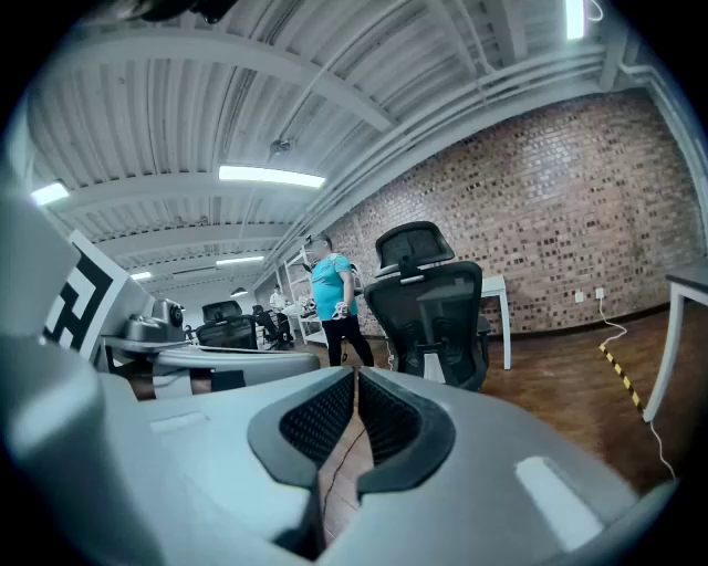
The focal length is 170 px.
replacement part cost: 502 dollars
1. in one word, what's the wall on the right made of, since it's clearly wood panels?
brick
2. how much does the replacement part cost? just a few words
502 dollars
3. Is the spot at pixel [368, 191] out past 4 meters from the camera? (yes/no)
no
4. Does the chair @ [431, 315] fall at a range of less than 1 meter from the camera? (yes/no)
yes
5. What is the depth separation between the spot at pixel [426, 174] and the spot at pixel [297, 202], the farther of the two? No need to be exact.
1.3 meters
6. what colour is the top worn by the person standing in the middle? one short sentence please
it's a bright turquoise blue.
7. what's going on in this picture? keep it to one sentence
it's a wide fisheye view from a gripper in an office or workshop space, with a person standing near some office chairs, a brick wall on the right and a beamed ceiling with bright lights.
